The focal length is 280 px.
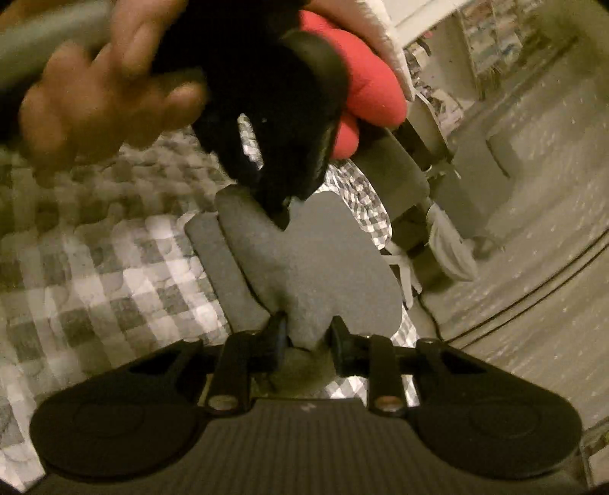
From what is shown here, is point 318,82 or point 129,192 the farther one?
point 129,192

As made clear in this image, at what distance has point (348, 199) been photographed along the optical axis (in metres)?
0.56

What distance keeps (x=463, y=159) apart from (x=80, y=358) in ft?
5.63

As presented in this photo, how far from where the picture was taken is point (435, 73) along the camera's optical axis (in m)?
1.43

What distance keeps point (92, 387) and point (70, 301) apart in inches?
3.28

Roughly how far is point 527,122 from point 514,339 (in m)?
1.44

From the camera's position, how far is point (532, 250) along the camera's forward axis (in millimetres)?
1342

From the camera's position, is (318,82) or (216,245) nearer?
(318,82)

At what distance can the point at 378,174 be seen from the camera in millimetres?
639

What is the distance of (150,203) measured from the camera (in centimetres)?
17.6

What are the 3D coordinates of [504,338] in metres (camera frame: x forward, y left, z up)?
(1.402, -1.249, -0.536)

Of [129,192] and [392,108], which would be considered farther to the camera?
[392,108]

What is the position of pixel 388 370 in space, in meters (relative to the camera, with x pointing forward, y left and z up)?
(0.072, -0.023, -0.033)

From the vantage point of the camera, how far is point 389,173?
0.62 meters

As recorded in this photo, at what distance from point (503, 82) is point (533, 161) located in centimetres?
63.5

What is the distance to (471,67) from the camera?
4.239 ft

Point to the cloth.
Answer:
(319,258)

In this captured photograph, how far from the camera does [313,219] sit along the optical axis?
21.3cm
